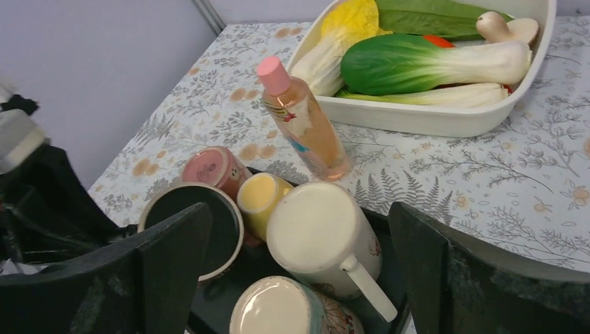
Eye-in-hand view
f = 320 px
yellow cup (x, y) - x=262, y=195
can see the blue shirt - No
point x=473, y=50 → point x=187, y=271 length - 43.7 cm
